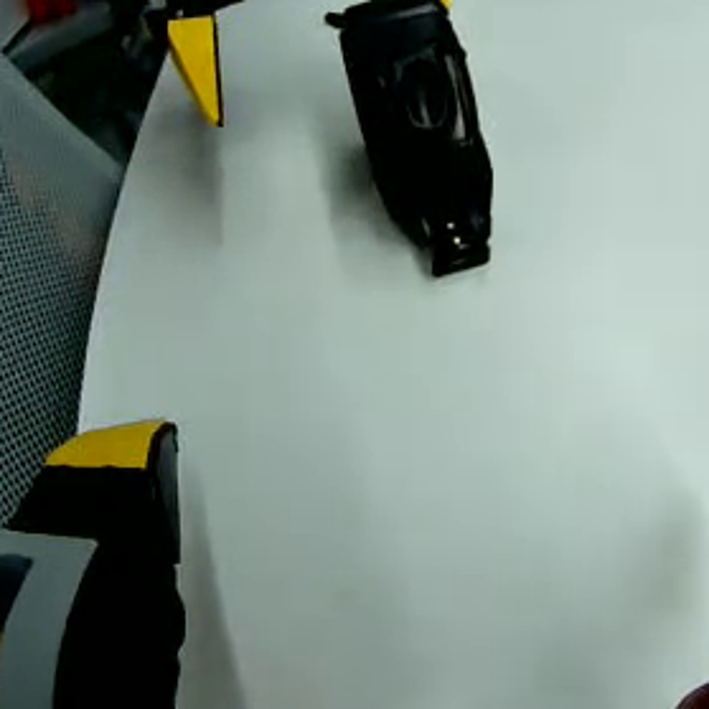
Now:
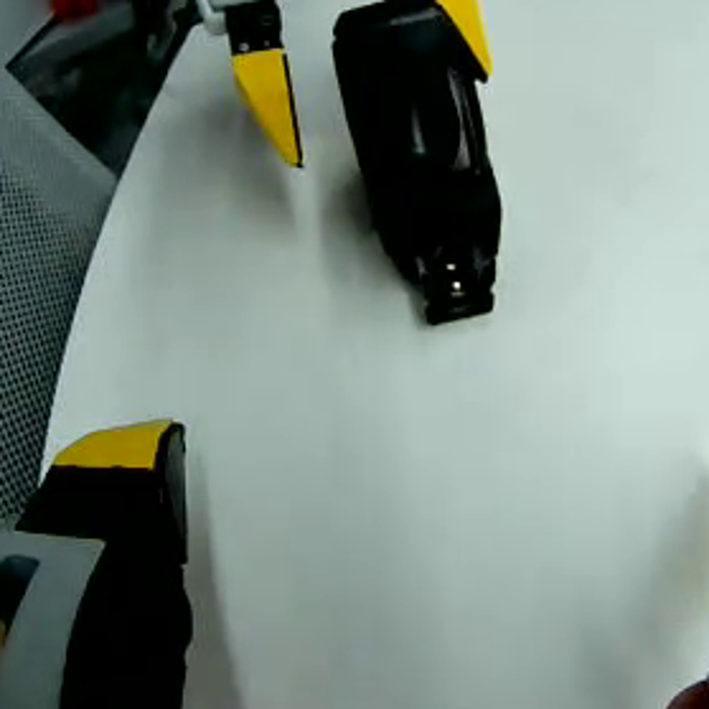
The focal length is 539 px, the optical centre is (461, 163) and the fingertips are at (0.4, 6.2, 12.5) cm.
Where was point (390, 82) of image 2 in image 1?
[397, 68]
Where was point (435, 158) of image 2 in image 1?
[436, 131]
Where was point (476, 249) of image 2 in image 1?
[472, 209]
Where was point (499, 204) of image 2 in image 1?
[490, 169]
